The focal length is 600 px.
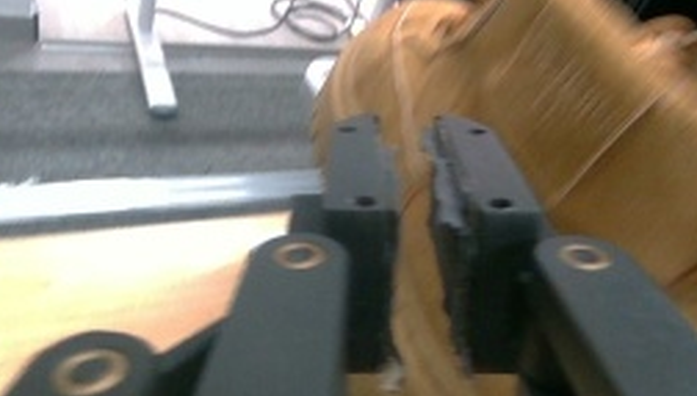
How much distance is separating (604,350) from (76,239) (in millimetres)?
419

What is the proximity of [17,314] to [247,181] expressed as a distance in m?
1.05

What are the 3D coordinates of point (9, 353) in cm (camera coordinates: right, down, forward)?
(-19.5, 8.9, 35.3)

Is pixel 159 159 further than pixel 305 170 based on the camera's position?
No

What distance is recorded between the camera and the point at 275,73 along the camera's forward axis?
178.9 centimetres

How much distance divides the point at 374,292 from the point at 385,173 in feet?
0.07

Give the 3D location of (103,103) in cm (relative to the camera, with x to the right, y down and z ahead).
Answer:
(-58.8, -22.7, 145.3)

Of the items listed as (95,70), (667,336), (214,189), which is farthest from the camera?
(95,70)

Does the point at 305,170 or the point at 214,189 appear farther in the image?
the point at 305,170

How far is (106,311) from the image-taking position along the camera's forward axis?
1.277 ft

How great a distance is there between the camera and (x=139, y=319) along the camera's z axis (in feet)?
1.29

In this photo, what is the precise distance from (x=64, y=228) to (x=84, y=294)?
34.11 inches

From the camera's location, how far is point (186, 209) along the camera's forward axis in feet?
4.27

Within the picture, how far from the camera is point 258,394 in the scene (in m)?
0.06

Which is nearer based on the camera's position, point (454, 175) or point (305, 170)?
point (454, 175)

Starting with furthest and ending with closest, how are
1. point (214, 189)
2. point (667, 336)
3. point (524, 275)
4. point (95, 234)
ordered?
point (214, 189)
point (95, 234)
point (524, 275)
point (667, 336)

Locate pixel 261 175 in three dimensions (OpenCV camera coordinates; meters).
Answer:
(-0.209, -0.054, 1.455)

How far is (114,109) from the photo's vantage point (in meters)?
1.46

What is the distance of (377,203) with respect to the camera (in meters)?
0.09

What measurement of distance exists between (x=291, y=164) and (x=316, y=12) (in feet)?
2.74

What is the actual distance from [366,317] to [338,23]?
2.14 meters

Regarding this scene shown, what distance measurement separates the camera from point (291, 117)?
1660 mm

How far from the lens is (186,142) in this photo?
1.46m
